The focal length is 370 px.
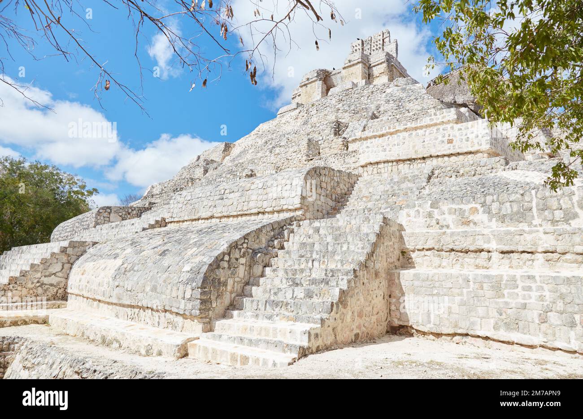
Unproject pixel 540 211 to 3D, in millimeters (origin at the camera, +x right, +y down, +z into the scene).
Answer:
(3757, 34, 5578)

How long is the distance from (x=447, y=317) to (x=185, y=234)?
5339 millimetres

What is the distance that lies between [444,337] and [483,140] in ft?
20.8

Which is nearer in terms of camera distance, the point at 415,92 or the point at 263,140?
the point at 415,92

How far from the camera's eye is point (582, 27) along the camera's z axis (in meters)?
3.58

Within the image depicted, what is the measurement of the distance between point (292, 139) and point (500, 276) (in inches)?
627

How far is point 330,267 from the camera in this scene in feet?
18.9

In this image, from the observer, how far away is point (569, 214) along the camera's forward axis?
5359 mm

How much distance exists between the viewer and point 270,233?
6805 mm

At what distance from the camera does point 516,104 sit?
12.2 feet

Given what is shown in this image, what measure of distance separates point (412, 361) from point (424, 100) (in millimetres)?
15388

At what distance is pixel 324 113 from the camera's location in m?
23.2

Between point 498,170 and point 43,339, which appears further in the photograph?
point 498,170

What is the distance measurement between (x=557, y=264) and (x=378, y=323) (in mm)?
2701

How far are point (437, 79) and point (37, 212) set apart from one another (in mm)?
18841

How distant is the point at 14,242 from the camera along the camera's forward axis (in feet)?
53.9

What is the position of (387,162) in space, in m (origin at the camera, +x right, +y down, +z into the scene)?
(3.02, -1.47, 11.61)

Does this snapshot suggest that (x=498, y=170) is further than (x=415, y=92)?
No

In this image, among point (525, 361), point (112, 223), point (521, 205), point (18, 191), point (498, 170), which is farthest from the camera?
point (18, 191)

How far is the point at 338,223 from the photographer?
6992mm

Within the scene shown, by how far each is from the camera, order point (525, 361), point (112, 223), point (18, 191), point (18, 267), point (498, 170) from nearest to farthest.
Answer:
point (525, 361) → point (498, 170) → point (18, 267) → point (112, 223) → point (18, 191)

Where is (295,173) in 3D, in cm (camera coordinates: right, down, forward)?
(9, -81, 832)

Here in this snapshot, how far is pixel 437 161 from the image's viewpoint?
10672 millimetres
